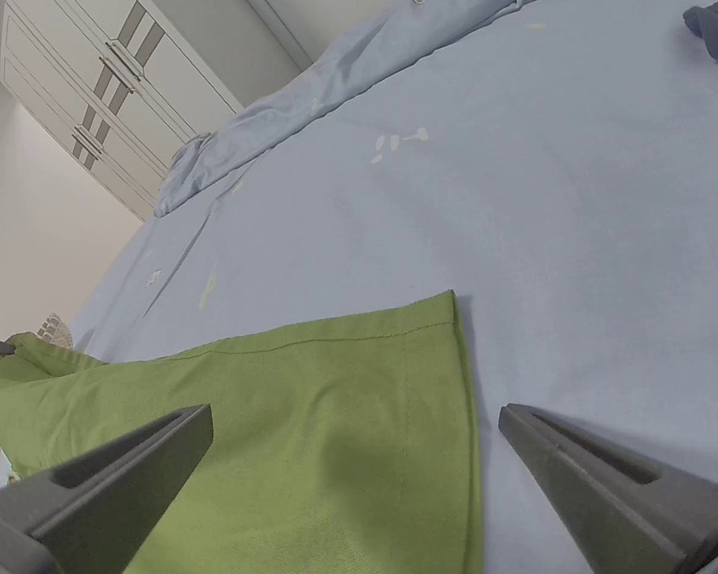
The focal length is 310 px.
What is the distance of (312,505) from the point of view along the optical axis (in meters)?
0.089

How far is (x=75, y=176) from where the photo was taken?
1655 millimetres

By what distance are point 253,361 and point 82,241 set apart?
281.1 cm

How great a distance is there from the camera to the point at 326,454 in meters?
0.098

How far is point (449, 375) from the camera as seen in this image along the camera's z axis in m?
0.097

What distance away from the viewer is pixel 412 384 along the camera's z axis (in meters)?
0.101

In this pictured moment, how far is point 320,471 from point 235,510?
4.4cm

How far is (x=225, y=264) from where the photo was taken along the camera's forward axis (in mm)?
268

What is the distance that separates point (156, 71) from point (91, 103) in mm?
615

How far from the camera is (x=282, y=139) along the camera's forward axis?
480 mm

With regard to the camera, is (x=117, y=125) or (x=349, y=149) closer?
(x=349, y=149)

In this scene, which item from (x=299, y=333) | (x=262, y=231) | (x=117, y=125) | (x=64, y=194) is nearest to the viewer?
(x=299, y=333)

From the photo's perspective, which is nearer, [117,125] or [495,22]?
[495,22]

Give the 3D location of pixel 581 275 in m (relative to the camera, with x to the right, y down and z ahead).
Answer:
(0.074, -0.003, 0.091)

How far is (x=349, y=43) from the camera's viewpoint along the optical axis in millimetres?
427

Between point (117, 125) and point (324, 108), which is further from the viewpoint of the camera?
point (117, 125)

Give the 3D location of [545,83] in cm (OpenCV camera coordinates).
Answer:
(12.5, -13.2, 16.5)

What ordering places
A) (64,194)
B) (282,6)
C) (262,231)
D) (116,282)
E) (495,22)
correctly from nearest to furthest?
(262,231) < (495,22) < (116,282) < (282,6) < (64,194)

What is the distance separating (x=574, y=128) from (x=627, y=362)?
12.2 centimetres

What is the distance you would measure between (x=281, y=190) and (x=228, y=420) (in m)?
0.238

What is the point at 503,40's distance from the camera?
25.2cm

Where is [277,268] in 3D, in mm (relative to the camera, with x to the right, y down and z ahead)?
(-54, -12, 206)

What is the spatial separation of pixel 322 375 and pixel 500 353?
0.066 meters
